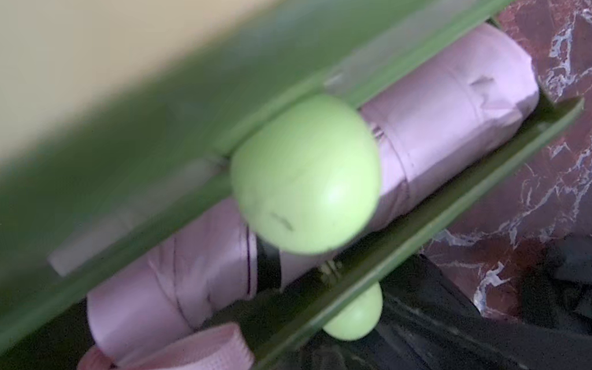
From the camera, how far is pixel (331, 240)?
2.5 in.
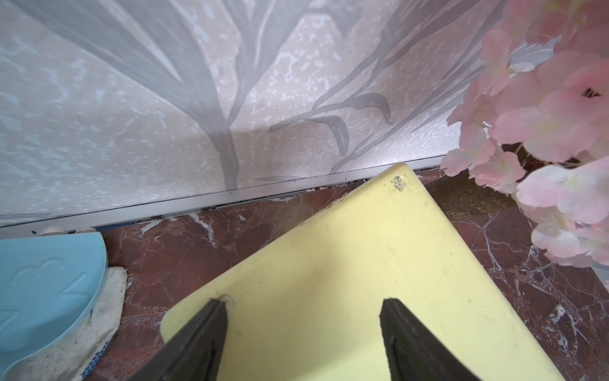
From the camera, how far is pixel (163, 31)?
6.2 in.
